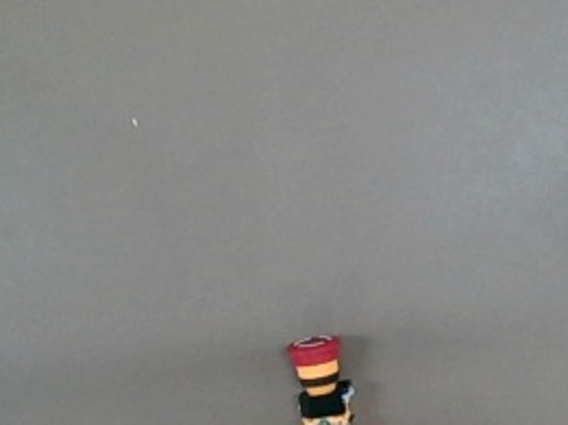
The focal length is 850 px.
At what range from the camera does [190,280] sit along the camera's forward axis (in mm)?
638

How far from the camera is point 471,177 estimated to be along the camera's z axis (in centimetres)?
59.3

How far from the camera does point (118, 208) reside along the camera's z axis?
2.129 ft

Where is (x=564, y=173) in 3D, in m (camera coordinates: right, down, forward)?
(0.197, -0.029, 0.579)

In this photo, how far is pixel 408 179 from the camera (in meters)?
0.603

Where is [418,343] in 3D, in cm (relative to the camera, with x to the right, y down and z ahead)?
(9.7, 9.4, 60.1)

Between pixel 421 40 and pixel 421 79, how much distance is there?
0.087 ft

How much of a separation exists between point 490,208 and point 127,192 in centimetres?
26.2

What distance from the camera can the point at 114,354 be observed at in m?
0.650

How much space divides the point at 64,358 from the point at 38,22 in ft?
0.788

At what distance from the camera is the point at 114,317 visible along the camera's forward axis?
0.650 metres

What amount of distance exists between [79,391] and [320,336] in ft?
0.613

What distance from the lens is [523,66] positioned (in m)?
0.586

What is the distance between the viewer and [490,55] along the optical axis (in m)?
0.591

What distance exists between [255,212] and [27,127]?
17.5 centimetres

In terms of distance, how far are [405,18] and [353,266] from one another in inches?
6.97

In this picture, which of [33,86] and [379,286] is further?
[33,86]

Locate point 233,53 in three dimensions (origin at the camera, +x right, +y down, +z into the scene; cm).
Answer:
(-3.2, -11.0, 63.1)

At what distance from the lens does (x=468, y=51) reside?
0.594 meters
